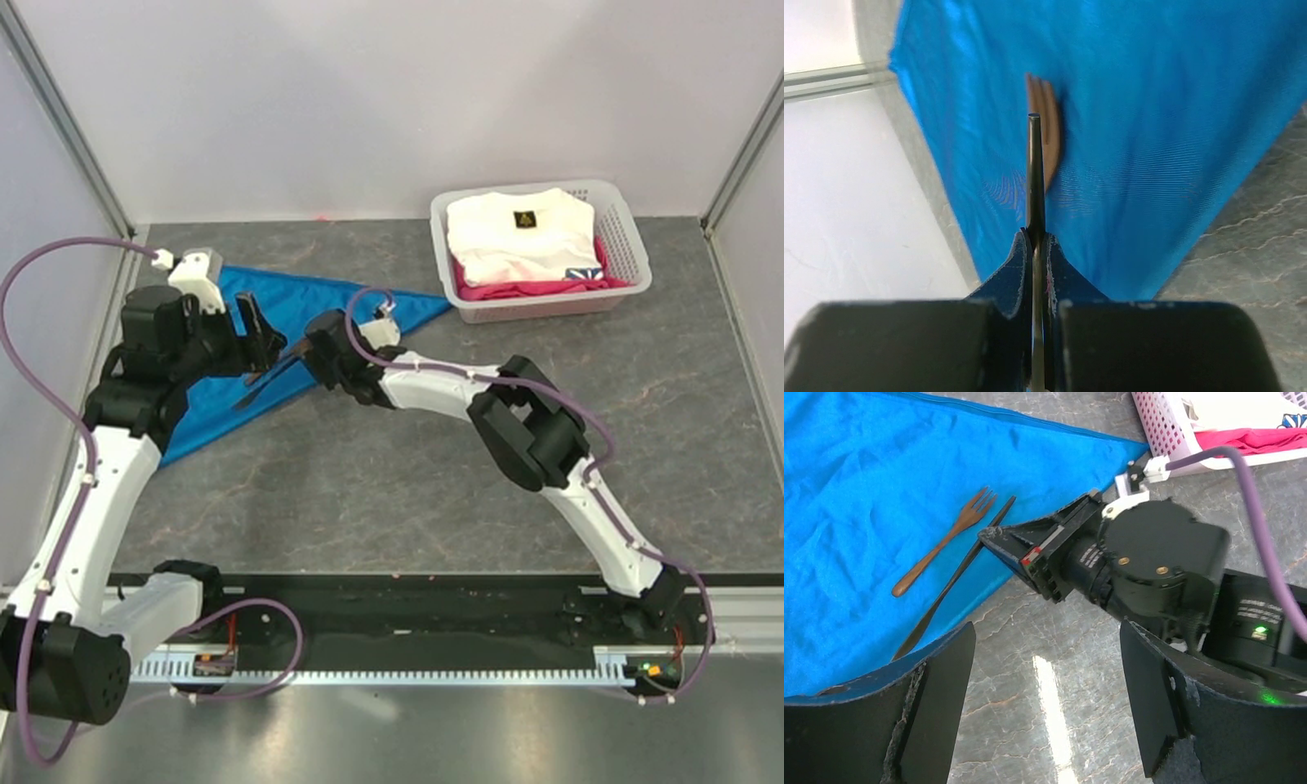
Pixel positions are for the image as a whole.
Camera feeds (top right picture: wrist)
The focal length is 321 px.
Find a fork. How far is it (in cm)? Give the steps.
Location: (1049, 130)
Edges: (1037, 77), (1056, 171)
Size in pixels = sqrt((1056 - 1037)^2 + (171 - 77)^2) = 96 px
Actual size: about 4.7 cm
Distance = focal length * actual size / size in pixels = 321 * 4.7 / 96 = 15.7 cm
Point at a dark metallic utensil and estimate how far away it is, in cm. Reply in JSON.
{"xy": [1034, 171], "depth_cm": 12.9}
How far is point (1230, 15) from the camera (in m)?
0.078
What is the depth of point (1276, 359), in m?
0.108
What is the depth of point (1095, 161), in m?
0.140
